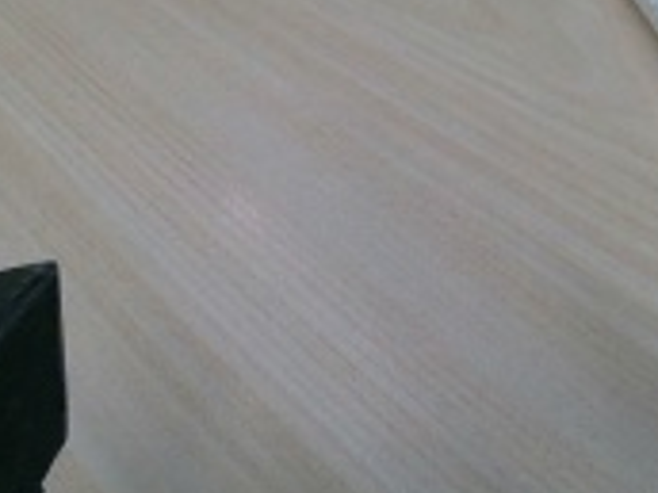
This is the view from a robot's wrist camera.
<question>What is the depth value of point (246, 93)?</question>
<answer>17.6 cm</answer>
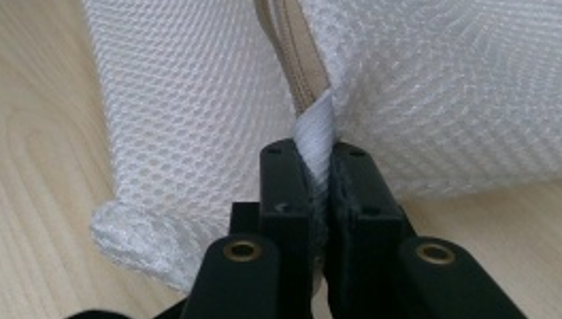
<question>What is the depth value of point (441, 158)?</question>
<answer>11.9 cm</answer>
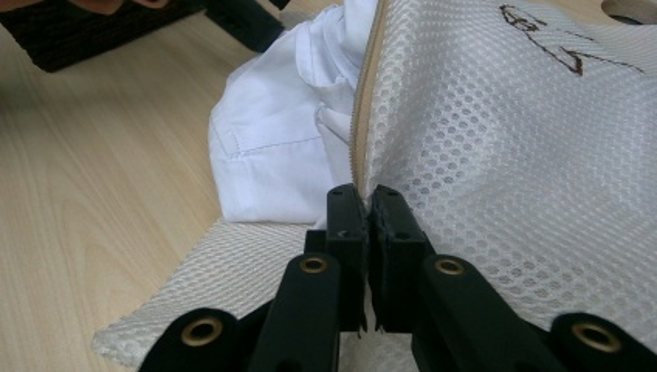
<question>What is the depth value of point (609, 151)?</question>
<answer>18.5 cm</answer>
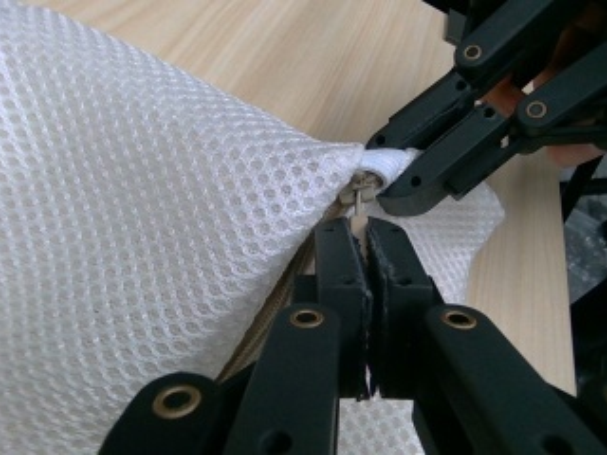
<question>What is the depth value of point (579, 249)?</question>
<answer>117.2 cm</answer>
